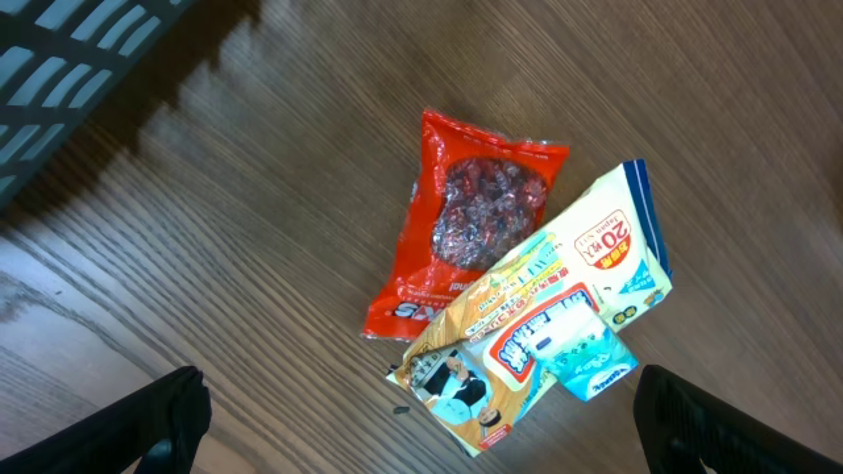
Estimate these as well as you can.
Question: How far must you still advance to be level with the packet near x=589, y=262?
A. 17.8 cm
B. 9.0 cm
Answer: A.

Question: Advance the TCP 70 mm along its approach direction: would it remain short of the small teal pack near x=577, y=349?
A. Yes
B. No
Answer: A.

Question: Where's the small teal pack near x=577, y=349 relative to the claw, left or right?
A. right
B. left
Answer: A.

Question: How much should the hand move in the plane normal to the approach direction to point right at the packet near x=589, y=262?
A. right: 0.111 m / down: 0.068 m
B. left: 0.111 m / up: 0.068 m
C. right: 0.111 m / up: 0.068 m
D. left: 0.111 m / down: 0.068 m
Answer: A.

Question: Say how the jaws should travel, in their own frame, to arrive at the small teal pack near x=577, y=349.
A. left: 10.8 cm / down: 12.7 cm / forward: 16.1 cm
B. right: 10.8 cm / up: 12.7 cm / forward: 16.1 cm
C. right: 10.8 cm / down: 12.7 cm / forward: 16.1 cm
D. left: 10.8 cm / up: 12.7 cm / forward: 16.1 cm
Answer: C.

